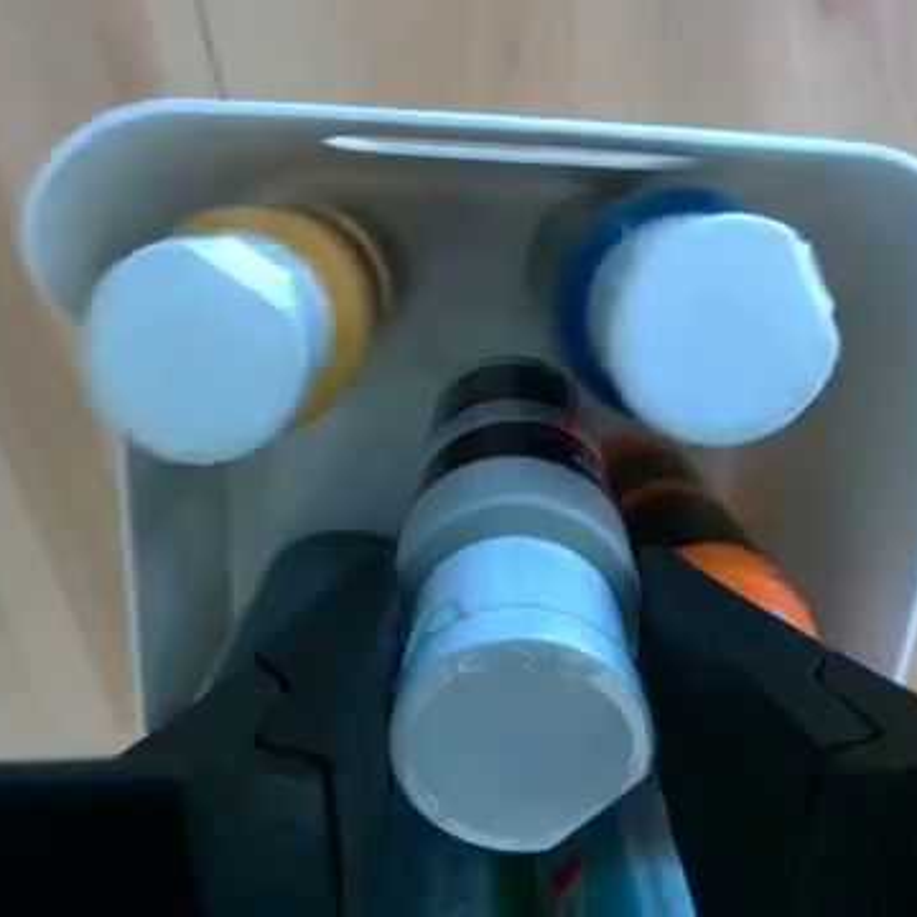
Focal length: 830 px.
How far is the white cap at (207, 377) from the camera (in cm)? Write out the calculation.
Physical size ≈ 2.7 cm
Endpoints: (207, 235), (207, 462)
Size in the image = 462 - 235 = 227 px
Depth = focal length · physical size / size in the image = 830 · 2.7 / 227 = 9.9 cm
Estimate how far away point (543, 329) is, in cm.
19.7
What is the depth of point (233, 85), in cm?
18.4
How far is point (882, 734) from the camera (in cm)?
6.1
